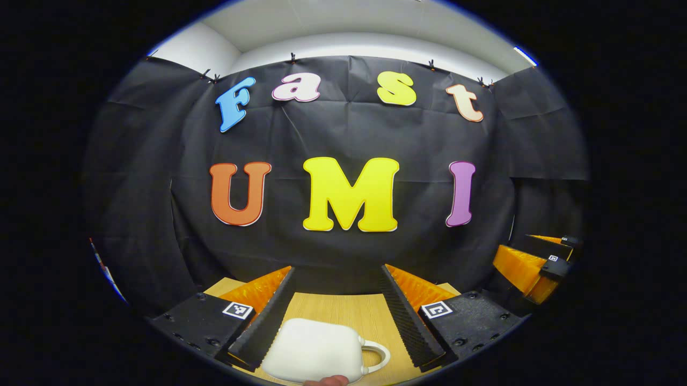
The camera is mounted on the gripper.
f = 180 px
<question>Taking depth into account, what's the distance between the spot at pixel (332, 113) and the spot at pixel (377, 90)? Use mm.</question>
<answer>approx. 225 mm</answer>
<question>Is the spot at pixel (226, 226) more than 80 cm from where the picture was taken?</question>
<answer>nope</answer>
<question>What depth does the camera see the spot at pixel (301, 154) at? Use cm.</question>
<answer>approx. 55.5 cm</answer>
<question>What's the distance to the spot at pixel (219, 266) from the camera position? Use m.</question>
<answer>approx. 0.549 m</answer>
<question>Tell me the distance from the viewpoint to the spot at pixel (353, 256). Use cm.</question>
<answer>approx. 56.2 cm</answer>
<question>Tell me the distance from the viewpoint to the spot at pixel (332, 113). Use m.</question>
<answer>approx. 0.550 m</answer>
